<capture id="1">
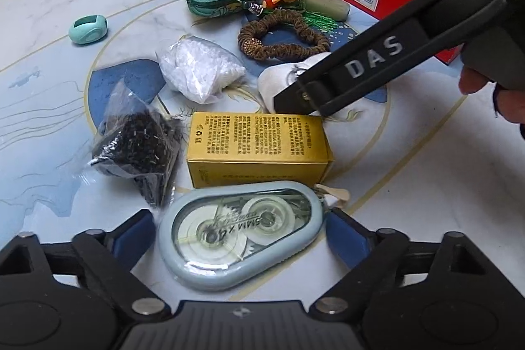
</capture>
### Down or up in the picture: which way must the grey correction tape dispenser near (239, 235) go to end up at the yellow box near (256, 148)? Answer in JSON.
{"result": "up"}

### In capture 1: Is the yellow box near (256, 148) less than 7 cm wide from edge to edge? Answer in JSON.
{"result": true}

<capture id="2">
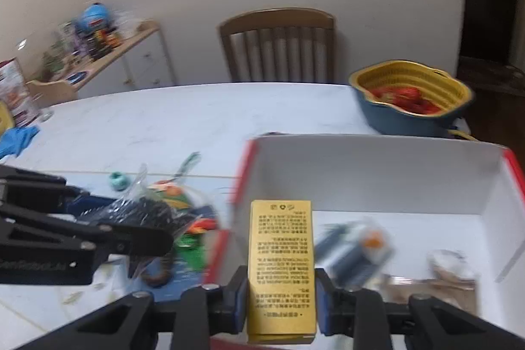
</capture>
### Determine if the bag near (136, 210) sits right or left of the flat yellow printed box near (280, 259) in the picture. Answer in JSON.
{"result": "left"}

